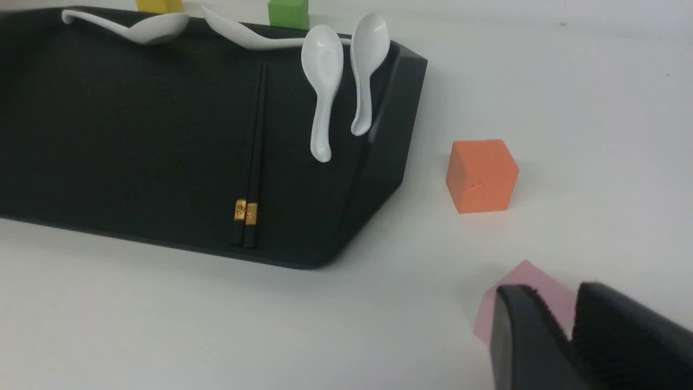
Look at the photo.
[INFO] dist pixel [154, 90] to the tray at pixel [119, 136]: 6.4 centimetres.
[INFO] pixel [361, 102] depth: 38.3 centimetres.
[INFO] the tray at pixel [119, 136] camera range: 35.9 centimetres.
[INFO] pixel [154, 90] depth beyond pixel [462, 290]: 13.2 centimetres.
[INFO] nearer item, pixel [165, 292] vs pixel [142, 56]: Pixel [165, 292].
